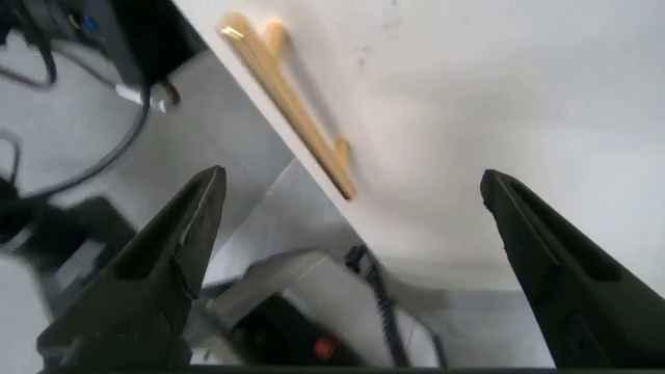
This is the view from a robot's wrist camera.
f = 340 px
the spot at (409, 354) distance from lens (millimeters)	608
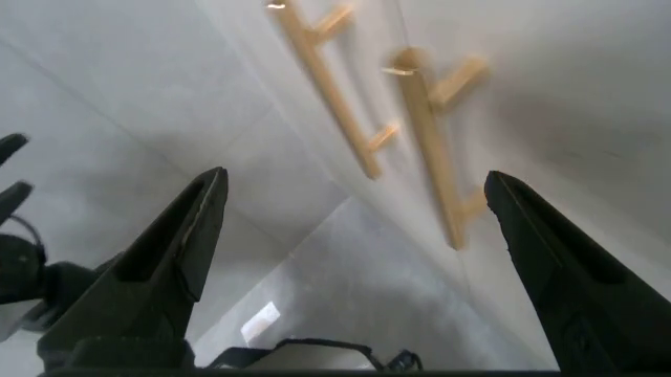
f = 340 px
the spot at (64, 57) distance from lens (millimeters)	430
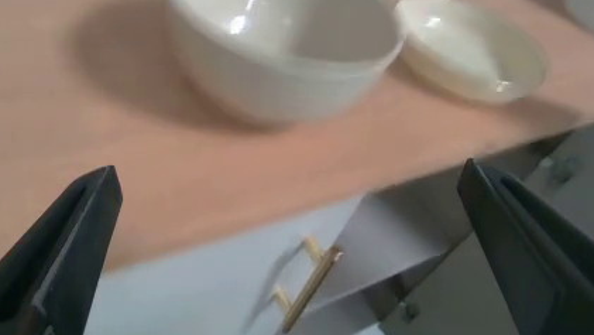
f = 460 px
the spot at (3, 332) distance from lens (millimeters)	67
